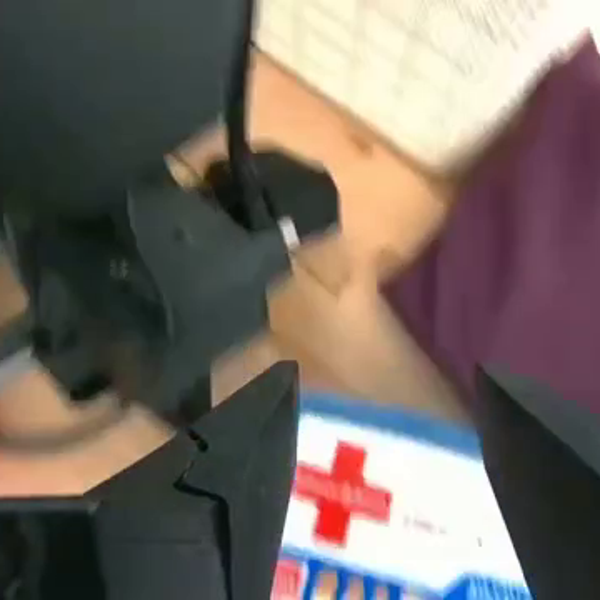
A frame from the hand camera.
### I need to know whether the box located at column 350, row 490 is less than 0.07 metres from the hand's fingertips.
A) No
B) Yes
A) No

